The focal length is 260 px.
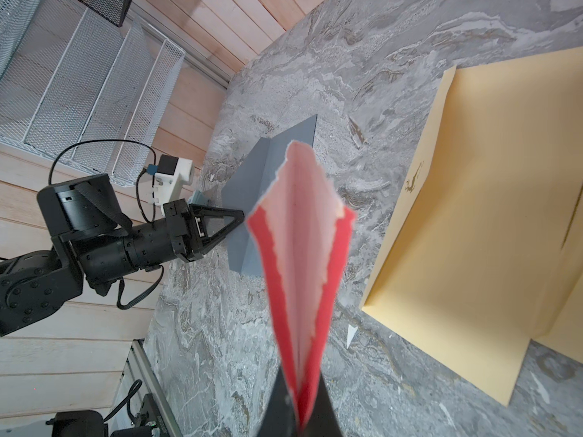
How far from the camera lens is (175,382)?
1.530 ft

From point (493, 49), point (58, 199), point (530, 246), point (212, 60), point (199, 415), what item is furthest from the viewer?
point (212, 60)

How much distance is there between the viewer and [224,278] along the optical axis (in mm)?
444

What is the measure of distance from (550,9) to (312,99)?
10.71 inches

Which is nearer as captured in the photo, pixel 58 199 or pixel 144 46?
pixel 58 199

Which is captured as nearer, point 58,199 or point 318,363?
point 318,363

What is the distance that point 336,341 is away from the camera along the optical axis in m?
0.25

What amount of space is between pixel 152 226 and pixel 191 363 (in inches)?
9.45

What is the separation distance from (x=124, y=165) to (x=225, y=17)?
0.40 meters

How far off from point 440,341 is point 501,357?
35mm

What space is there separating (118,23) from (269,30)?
30.8 centimetres

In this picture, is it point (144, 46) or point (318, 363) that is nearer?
point (318, 363)

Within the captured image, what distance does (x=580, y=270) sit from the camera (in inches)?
5.43

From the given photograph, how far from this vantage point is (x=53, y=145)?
54.2 cm

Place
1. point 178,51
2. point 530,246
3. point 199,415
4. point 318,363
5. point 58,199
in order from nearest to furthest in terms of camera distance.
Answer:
point 318,363 → point 530,246 → point 58,199 → point 199,415 → point 178,51

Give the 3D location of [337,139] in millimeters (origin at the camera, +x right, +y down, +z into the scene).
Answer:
(60, -96, 328)

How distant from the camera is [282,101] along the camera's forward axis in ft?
1.56

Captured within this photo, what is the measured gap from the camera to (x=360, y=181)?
0.912ft

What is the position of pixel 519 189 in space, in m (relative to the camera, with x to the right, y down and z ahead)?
(0.157, -0.019, 0.169)

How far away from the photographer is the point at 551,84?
0.561ft

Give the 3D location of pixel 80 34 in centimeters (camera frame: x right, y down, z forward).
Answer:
(-44.7, -36.6, 55.2)

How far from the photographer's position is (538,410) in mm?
138
